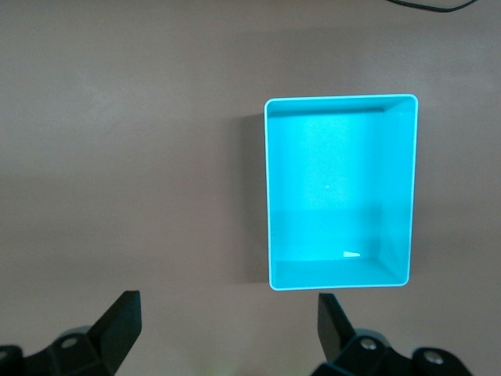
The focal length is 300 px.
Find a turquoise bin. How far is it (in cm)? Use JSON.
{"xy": [341, 152], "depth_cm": 57.3}
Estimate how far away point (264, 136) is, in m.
0.572
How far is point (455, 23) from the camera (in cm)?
53.9
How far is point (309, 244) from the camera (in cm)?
60.1
